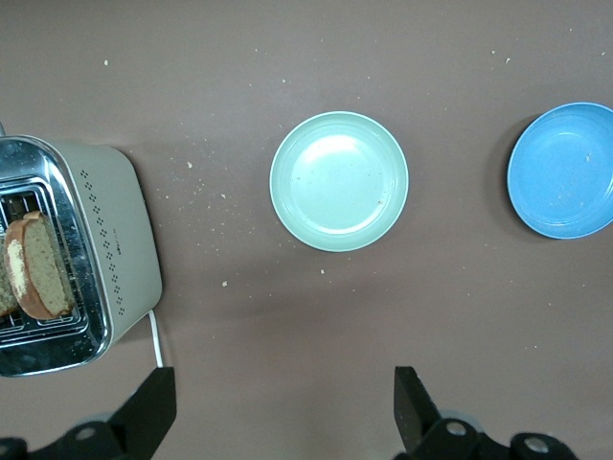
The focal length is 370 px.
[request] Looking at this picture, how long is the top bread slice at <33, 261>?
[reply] 9.7 centimeters
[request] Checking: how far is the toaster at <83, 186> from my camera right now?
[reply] 38.4 centimeters
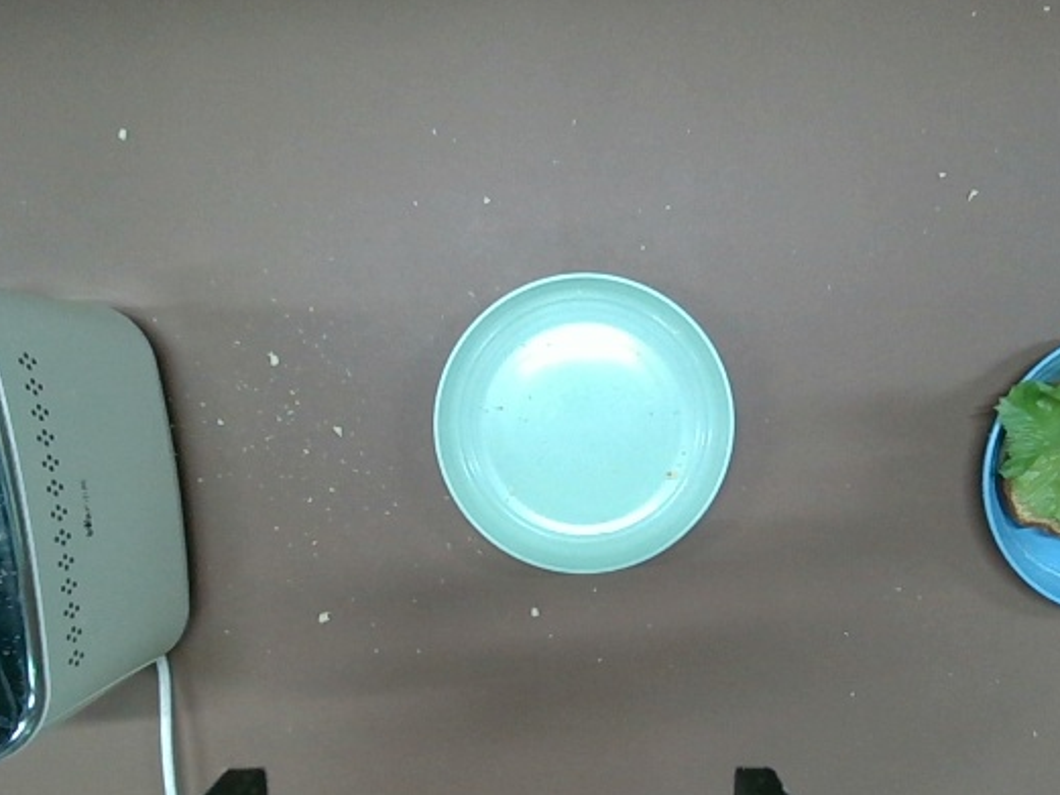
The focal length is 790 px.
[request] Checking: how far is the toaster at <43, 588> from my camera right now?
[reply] 38.8 centimeters
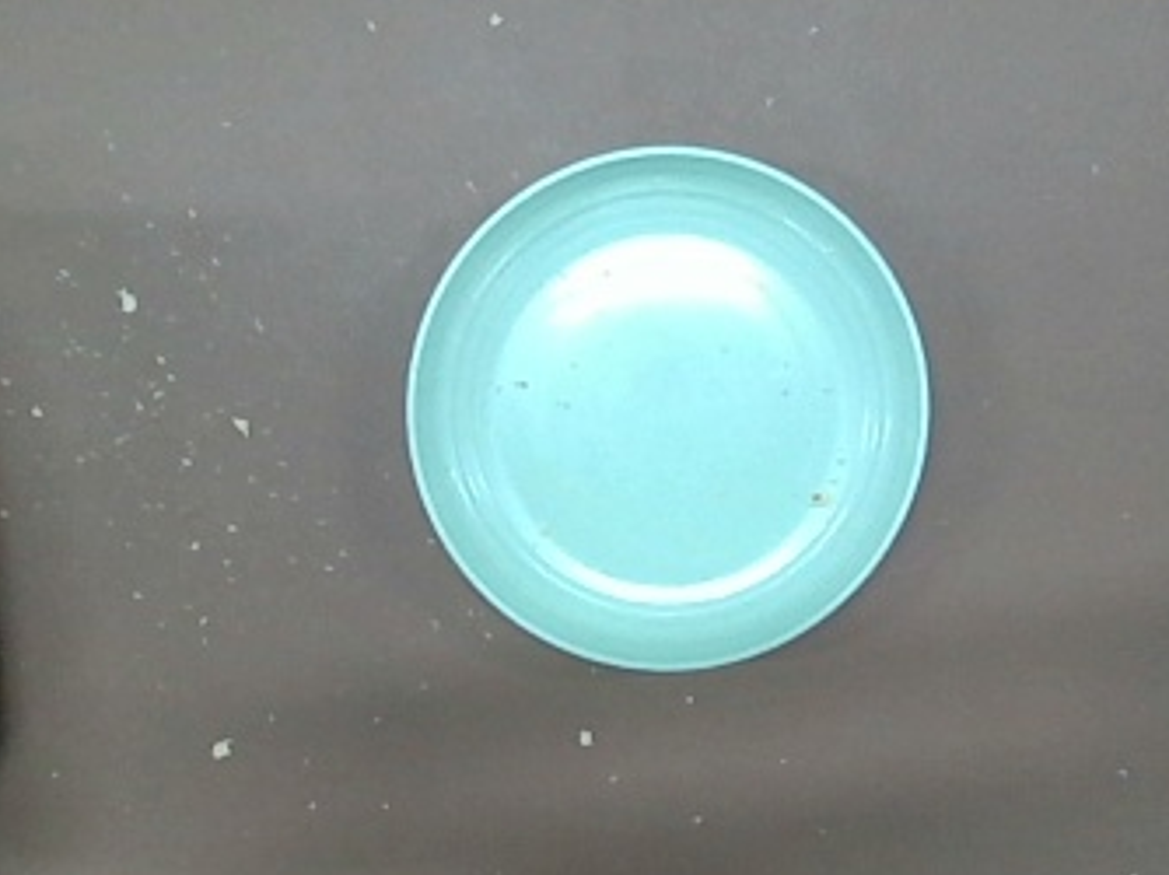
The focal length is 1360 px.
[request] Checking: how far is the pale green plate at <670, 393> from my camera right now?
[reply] 52.7 centimeters
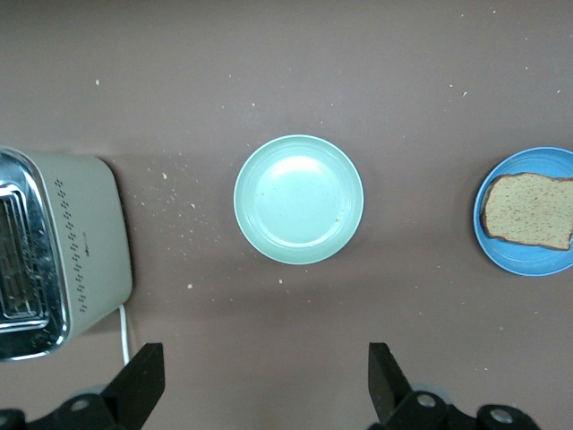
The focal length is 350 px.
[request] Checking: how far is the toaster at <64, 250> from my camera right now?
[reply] 40.1 centimeters
